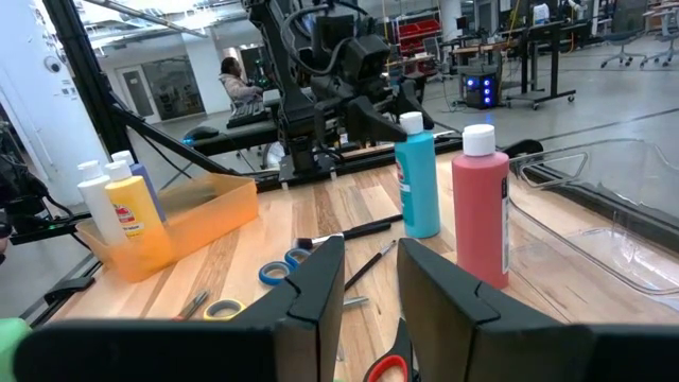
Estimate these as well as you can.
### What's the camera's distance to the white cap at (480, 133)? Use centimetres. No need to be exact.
Around 30cm.

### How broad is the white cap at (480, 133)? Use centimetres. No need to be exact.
Best guess: 3cm.

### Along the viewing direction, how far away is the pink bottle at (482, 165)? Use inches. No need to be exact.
12in, roughly.

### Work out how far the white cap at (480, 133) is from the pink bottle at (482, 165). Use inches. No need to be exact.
Looks like 1in.

